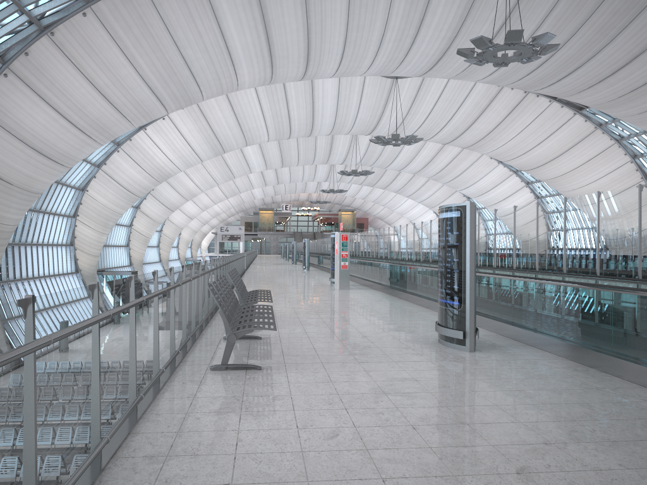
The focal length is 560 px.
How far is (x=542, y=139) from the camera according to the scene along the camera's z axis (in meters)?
47.5

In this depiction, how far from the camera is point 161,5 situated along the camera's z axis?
24007 millimetres

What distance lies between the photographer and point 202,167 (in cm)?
6194

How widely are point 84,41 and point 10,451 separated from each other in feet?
83.6

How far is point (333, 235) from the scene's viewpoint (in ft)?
64.1

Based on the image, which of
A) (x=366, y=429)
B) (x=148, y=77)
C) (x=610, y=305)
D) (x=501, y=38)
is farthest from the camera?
(x=501, y=38)

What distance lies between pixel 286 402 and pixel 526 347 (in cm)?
403

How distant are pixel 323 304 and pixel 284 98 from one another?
3290 cm

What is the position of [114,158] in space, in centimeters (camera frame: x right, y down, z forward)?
(-1593, -641, 4261)

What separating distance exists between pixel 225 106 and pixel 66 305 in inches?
1637

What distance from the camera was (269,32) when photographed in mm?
26928

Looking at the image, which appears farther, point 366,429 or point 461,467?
point 366,429

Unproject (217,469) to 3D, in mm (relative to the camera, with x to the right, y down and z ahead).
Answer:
(-616, 1315, 3243)

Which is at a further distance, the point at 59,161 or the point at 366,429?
the point at 59,161

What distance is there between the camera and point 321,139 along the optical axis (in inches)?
2455

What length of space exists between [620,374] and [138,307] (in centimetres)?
469

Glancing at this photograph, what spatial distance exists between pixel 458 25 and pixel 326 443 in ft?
92.2

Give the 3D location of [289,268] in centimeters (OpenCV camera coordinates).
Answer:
(-218, 169, 3618)

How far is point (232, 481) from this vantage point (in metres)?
3.08

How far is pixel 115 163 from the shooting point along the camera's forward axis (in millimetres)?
43006

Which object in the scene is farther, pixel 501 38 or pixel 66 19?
pixel 501 38

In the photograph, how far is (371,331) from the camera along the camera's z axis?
8.76m

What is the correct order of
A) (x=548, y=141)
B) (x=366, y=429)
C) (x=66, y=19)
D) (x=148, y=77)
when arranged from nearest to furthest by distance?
1. (x=366, y=429)
2. (x=66, y=19)
3. (x=148, y=77)
4. (x=548, y=141)
